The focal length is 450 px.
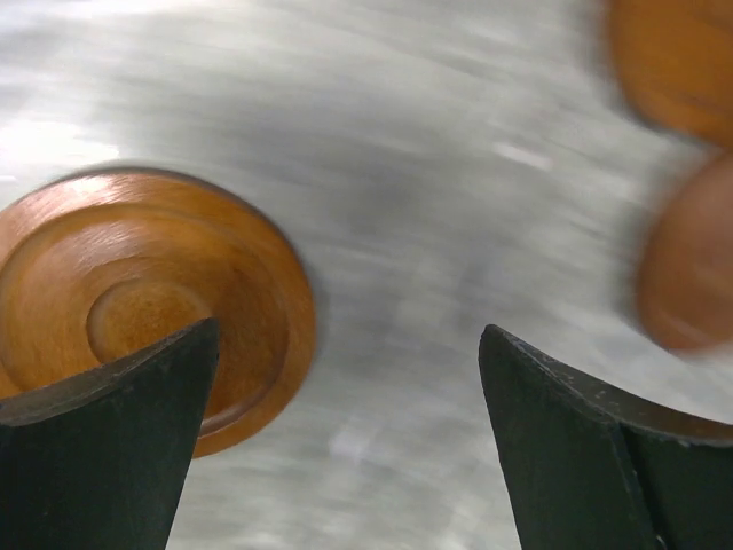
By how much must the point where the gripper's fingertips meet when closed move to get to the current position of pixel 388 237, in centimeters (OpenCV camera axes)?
(1.5, -3.2, 1.5)

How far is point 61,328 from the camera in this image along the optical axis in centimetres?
14.9

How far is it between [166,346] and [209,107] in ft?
0.234

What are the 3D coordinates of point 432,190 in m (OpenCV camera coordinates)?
(0.024, -0.031, 0.160)

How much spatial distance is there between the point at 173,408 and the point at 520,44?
6.02 inches

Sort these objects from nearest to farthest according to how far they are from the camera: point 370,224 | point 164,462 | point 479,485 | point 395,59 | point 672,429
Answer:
point 672,429, point 164,462, point 395,59, point 370,224, point 479,485

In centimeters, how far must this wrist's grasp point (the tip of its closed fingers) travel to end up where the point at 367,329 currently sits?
3.0

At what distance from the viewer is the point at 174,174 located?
0.457 ft

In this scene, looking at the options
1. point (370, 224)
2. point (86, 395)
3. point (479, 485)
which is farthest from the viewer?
point (479, 485)

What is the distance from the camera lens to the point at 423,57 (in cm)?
14.1

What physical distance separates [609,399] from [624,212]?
0.127 meters

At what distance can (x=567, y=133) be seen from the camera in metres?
0.163

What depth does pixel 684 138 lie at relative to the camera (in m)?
0.175

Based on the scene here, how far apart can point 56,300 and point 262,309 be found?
66mm

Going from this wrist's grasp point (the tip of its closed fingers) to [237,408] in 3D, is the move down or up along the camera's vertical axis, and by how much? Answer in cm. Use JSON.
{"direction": "down", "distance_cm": 3.4}

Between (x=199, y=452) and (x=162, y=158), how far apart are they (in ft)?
0.383

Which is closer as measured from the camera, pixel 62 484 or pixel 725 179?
pixel 62 484

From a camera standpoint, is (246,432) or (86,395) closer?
(86,395)

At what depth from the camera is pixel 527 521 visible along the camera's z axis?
0.337 feet

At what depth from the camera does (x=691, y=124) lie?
16.3 cm

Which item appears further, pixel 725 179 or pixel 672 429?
pixel 725 179

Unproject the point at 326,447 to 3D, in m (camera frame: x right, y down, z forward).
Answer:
(-0.017, 0.076, 0.200)

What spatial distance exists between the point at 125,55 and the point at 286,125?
0.048 m

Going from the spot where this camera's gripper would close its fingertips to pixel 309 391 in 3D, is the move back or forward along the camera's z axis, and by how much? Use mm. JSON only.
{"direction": "forward", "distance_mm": 36}

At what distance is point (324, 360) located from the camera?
7.09 inches

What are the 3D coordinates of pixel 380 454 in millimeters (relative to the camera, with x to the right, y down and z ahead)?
(7, 82, 209)

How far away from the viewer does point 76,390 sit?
0.087 m
